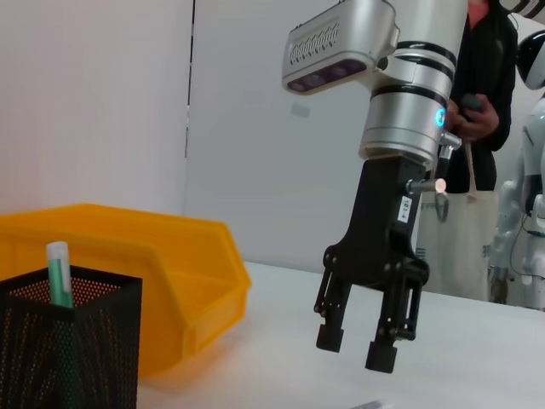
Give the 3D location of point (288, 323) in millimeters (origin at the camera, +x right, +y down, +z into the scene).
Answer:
(25, 135, 598)

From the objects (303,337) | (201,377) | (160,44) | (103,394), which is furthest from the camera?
(160,44)

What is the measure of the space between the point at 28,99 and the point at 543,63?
5.926ft

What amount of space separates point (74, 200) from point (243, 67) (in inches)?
13.99

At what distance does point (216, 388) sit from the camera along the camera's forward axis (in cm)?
43.7

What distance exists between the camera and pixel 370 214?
35.8cm

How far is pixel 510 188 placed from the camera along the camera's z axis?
2.04 metres

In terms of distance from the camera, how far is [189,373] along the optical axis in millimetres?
460

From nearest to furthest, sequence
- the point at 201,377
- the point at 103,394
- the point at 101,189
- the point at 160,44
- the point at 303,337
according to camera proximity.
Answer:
the point at 103,394
the point at 201,377
the point at 303,337
the point at 101,189
the point at 160,44

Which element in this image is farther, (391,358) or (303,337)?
(303,337)

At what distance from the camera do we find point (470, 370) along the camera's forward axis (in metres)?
0.51

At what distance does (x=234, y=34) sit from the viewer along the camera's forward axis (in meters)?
0.84

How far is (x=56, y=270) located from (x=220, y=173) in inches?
20.91

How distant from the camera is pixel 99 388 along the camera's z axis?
0.33 meters

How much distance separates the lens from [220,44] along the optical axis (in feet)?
2.80

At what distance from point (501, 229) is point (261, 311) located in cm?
171.2

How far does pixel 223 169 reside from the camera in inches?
34.51

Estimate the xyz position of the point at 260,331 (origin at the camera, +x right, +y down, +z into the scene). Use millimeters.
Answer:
(-7, 137, 571)

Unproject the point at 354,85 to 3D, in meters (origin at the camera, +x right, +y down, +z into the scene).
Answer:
(0.134, -0.185, 0.796)

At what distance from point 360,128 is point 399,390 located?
44.6cm

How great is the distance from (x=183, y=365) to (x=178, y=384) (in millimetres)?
38

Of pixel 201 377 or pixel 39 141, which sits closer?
pixel 201 377

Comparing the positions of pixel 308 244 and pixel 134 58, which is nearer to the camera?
pixel 134 58
